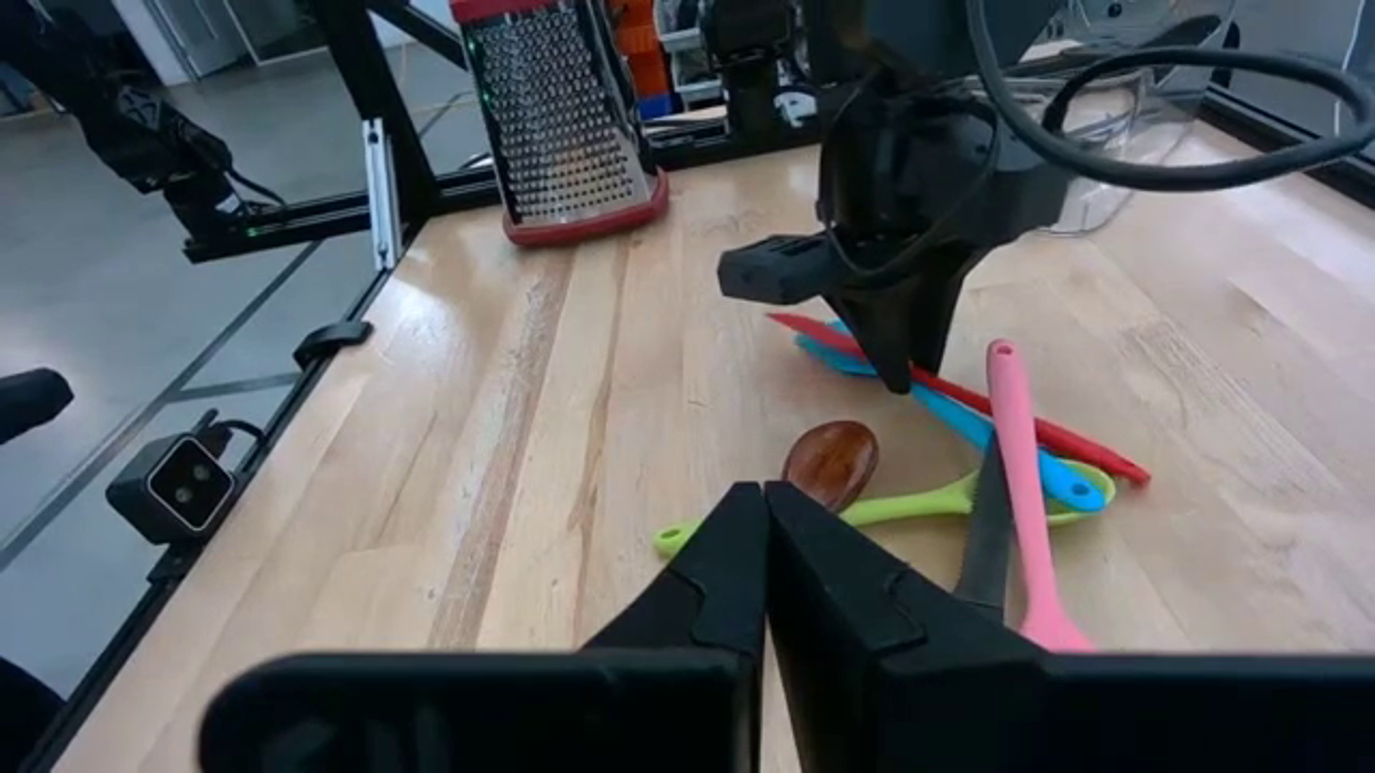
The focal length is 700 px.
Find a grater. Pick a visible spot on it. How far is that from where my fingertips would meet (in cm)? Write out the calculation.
Where the fingertips would meet: at (758, 510), depth ≈ 10.9 cm
Grater: at (581, 181), depth ≈ 60.7 cm
Forward = object depth - fingertip depth = 60.7 - 10.9 = 49.8 cm
Right of the fingertips ≈ -10.7 cm
Down from the fingertips ≈ -20.2 cm
Straight-line distance = √(forward² + right² + down²) = √(49.8² + (-10.7)² + (-20.2)²) = 54.8 cm
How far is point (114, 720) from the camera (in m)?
0.315
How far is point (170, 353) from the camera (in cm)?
273.8
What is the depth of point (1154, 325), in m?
0.389
